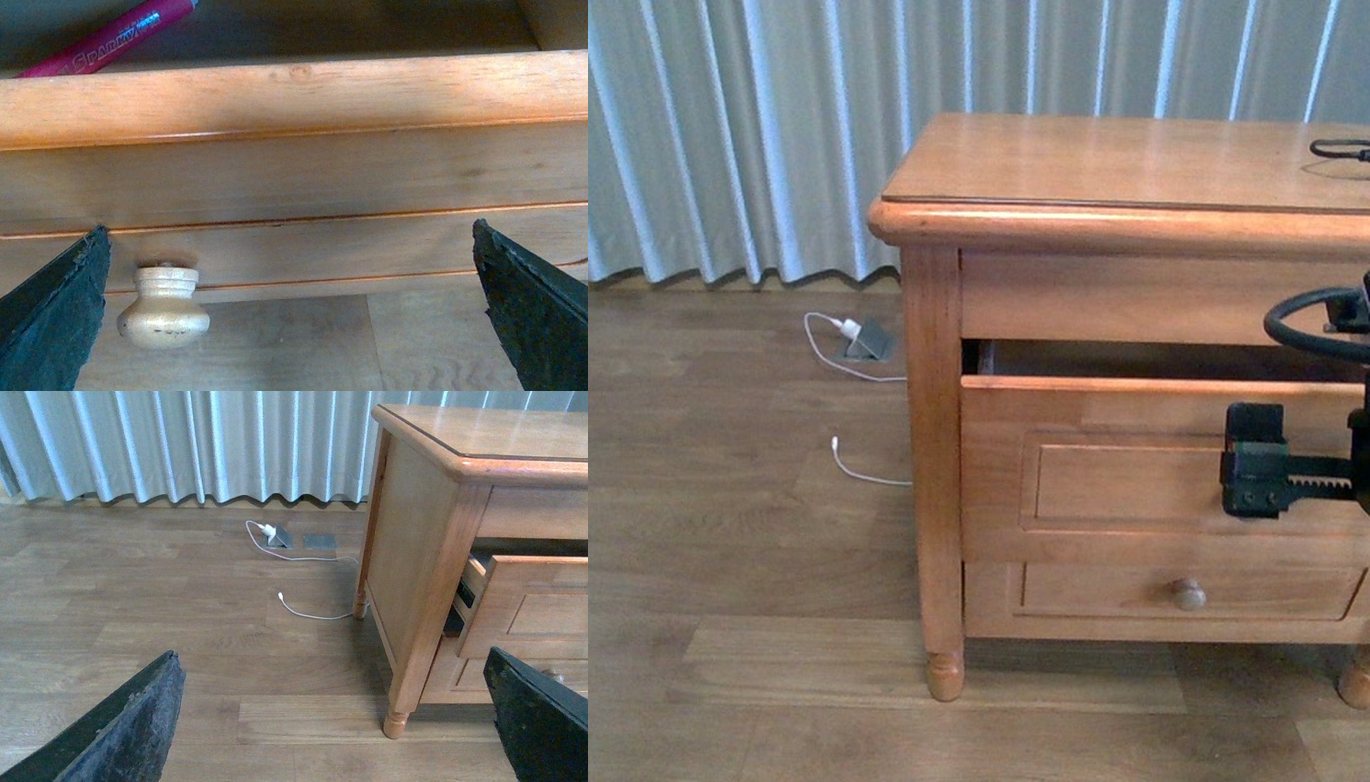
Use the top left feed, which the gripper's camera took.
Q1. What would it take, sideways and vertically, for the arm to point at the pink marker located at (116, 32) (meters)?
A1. left: 0.070 m; up: 0.010 m

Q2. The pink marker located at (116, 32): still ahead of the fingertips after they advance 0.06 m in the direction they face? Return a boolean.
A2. true

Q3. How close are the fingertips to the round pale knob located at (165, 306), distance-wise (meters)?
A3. 0.033 m

